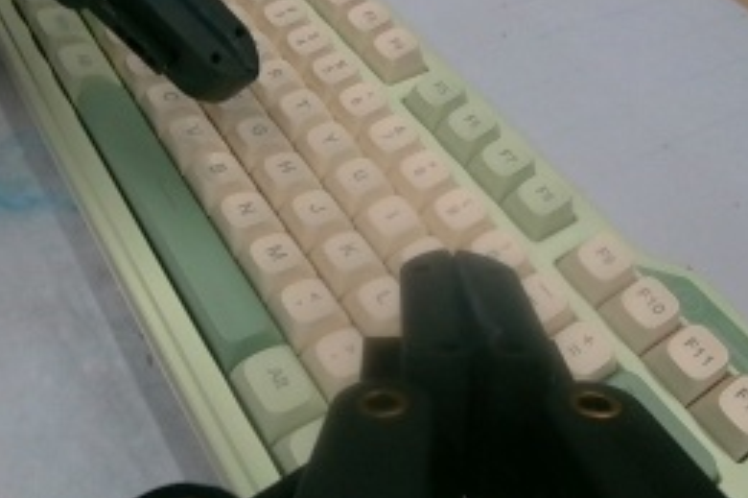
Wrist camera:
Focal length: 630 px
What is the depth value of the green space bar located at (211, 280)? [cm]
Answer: 17.5 cm.
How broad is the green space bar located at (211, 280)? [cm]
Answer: 1.7 cm.
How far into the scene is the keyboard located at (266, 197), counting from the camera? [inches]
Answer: 7.9 in.
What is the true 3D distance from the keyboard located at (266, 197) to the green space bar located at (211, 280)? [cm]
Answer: 3.8 cm.
